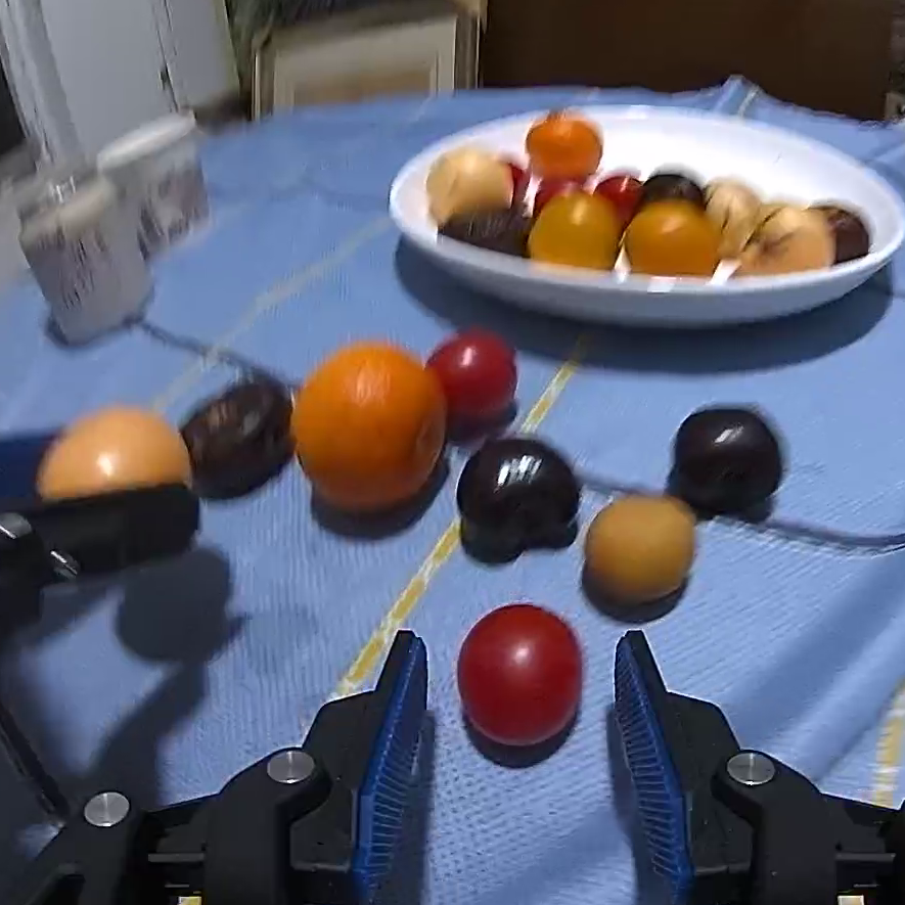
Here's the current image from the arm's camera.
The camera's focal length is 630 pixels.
To keep a tool well away from the orange fruit at <371, 414>, on which side of the red tomato at <518, 653> should it wait, left or right in the image? -> right
Tapping the red tomato at <518, 653> on its right side as the camera sees it: will that move the red tomato at <518, 653> away from the orange fruit at <371, 414>? -> no
When the white dish at <644, 141> is dragged toward the photo's centre, which side of it trails, right or left? -> right
